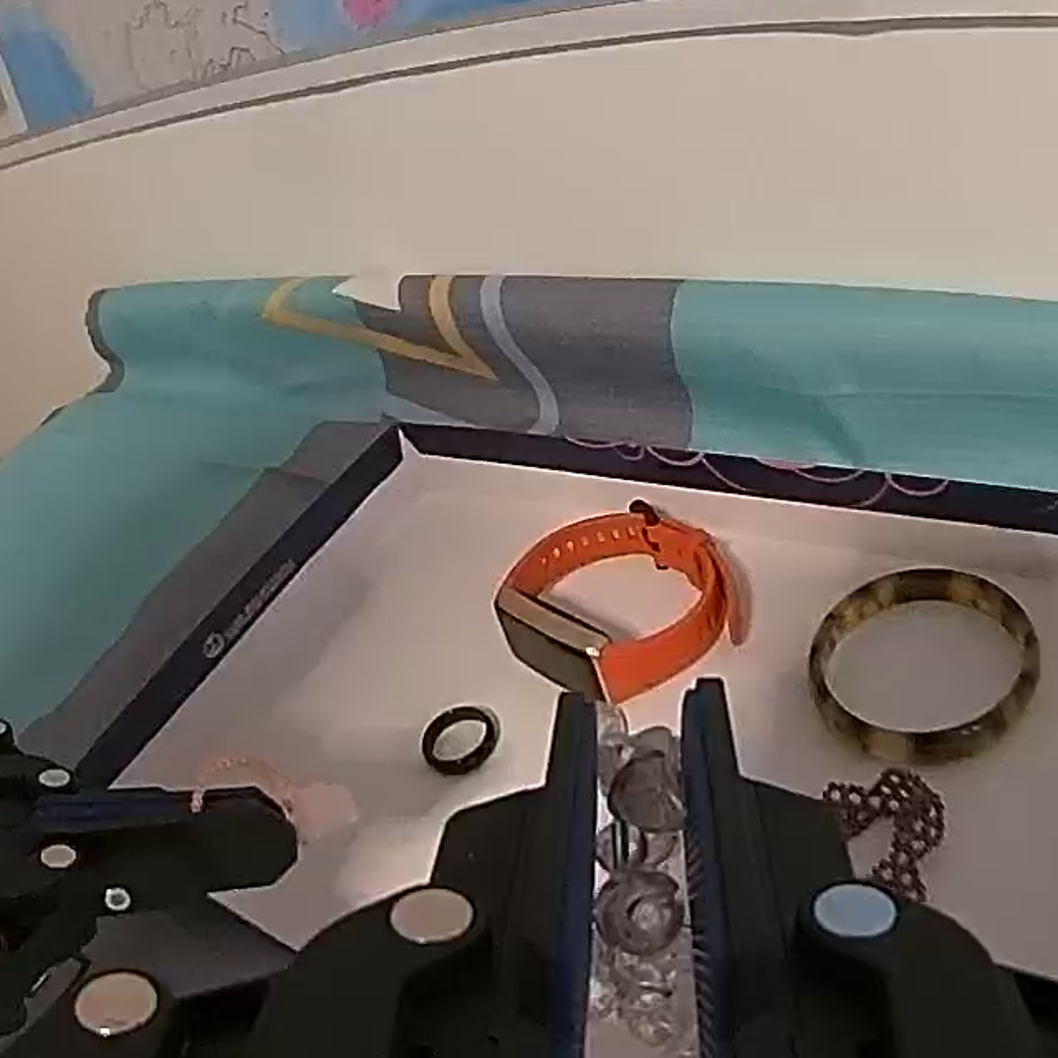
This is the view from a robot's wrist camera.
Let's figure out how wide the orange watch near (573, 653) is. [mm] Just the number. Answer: 67
